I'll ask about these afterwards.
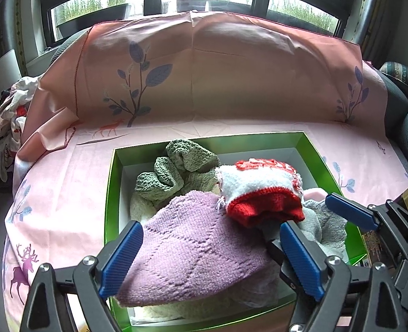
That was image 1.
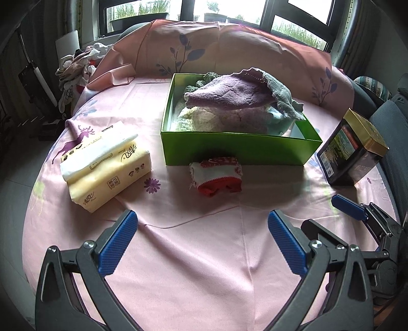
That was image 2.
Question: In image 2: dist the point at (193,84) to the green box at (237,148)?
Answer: approximately 204 millimeters

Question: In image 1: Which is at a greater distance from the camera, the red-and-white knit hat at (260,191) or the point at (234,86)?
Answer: the point at (234,86)

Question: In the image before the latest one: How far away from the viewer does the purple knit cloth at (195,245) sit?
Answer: approximately 109 millimeters

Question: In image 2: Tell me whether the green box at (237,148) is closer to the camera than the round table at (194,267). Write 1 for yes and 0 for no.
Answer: 0

